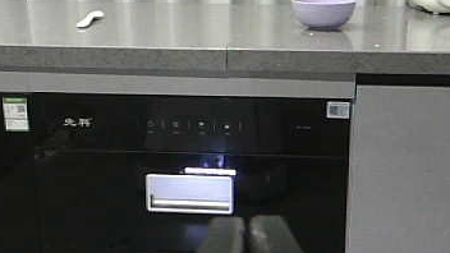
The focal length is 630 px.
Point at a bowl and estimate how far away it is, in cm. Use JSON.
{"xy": [316, 10], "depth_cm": 125.6}
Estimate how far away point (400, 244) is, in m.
1.200
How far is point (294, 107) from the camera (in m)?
1.142
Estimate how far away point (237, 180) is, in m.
1.190
